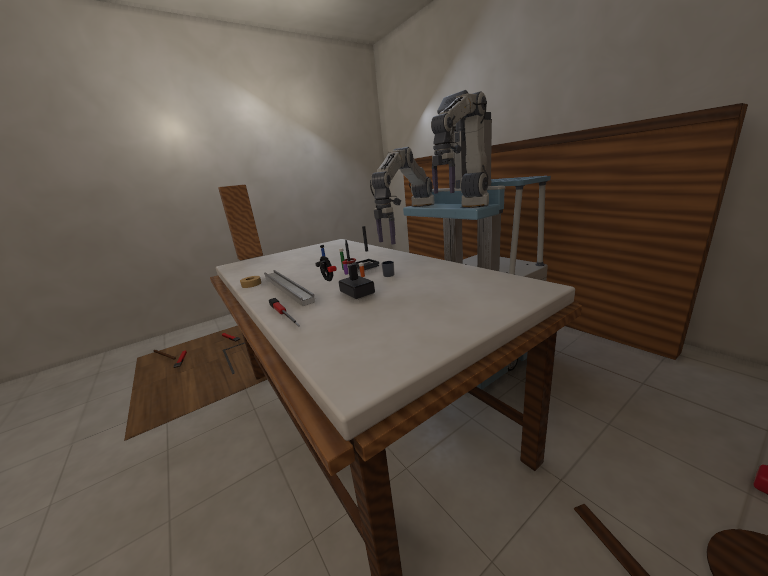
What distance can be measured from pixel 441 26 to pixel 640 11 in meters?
1.631

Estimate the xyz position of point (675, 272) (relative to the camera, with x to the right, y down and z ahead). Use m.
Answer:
(1.673, -0.089, 1.743)

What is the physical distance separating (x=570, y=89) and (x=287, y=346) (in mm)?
2553

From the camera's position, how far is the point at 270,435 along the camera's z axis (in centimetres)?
163.1

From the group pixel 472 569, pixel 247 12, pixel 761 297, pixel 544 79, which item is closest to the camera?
pixel 472 569

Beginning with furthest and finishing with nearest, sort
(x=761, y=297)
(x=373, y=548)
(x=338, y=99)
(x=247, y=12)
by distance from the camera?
(x=338, y=99)
(x=247, y=12)
(x=761, y=297)
(x=373, y=548)

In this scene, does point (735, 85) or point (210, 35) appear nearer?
point (735, 85)

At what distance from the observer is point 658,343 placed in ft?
6.245

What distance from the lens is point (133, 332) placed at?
9.433 feet

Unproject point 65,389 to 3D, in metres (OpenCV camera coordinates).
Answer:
(-2.373, 0.756, 2.262)

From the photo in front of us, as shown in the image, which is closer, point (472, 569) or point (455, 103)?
point (472, 569)

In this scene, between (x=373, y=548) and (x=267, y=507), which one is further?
(x=267, y=507)

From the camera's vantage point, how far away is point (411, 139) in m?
3.503

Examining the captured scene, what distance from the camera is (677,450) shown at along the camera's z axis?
1311 mm

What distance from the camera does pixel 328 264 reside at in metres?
1.040

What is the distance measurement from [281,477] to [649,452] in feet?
5.338

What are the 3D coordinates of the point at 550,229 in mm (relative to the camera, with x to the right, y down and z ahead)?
(1233, -433, 2249)

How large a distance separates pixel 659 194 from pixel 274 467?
249.7cm

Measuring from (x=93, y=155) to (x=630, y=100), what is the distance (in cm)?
393.0

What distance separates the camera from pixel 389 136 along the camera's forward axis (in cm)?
379.6

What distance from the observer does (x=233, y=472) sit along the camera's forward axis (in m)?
1.438

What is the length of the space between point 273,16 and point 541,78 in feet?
7.913

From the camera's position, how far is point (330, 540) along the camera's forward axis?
112.2 cm
